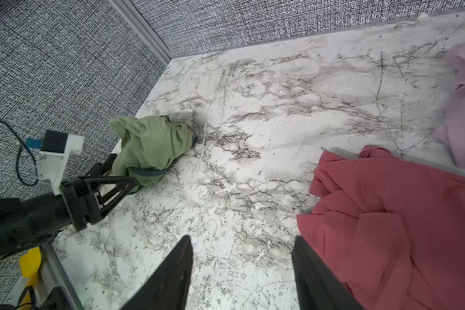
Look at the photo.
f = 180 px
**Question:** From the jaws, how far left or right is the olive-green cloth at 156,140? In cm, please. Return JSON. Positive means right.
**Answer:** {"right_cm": -17.7}

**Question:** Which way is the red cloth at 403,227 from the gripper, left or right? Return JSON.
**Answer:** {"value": "right"}

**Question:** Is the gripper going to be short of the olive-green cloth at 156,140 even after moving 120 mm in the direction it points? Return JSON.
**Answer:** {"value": true}

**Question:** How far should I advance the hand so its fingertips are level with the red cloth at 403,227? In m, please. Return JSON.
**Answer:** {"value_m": 0.060}

